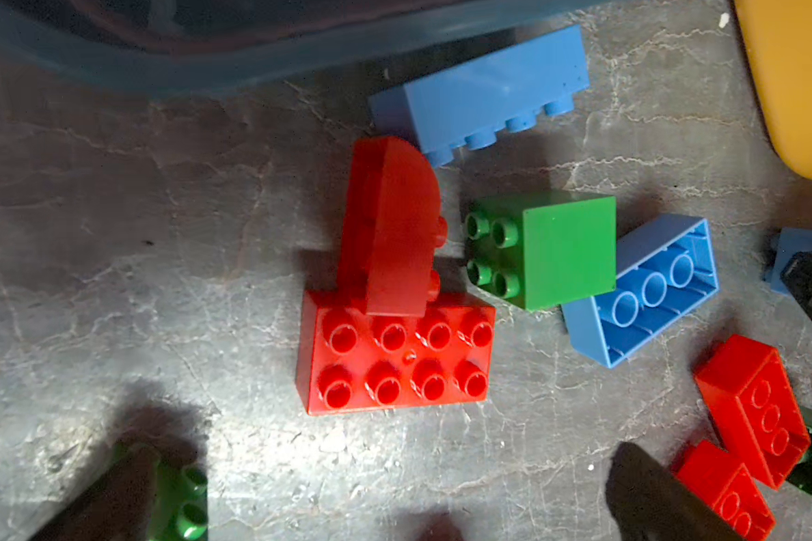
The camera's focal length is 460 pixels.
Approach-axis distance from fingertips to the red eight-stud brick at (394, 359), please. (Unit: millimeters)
51 millimeters ahead.

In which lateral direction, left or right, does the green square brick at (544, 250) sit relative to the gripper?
From what I can see, right.

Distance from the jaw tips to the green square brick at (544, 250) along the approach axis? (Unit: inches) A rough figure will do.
The green square brick at (544, 250) is 3 inches ahead.

